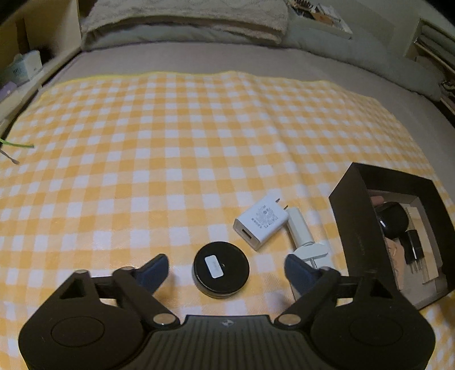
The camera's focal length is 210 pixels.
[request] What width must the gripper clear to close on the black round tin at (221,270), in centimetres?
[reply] 4.8 cm.
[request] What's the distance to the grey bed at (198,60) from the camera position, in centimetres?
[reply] 45.7 cm.
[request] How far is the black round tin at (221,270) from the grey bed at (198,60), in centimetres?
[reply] 52.2 cm.
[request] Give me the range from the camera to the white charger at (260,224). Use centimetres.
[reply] 19.7 cm.
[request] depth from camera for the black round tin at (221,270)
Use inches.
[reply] 6.7 in.
